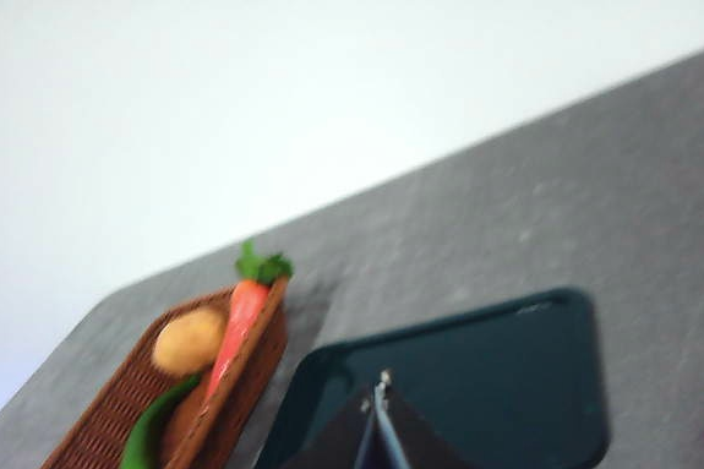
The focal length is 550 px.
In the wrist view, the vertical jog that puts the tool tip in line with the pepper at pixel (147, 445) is 23.3 cm down.
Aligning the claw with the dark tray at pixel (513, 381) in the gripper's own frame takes 9.4 cm to the right and 12.2 cm down.
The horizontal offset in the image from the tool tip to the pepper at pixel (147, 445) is 20.3 cm to the left.
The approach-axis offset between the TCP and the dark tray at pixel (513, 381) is 22.7 cm.
